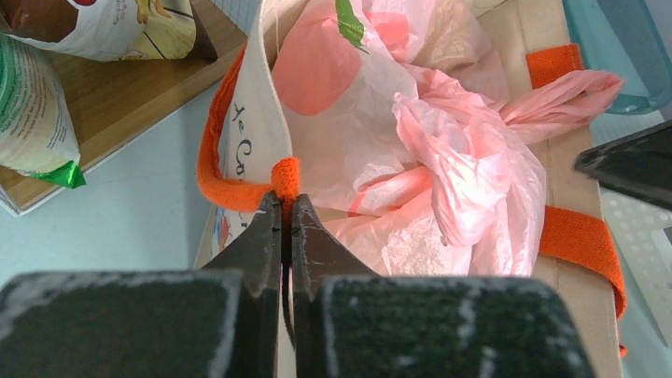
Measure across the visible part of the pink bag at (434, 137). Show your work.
Real size ≈ 17.1 cm
Endpoints: (282, 45), (544, 203)
Apparent size = sqrt((544 - 282)^2 + (203 - 45)^2) = 306 px
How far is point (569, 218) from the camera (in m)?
0.25
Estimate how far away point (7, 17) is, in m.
0.22
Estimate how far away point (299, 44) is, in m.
0.21
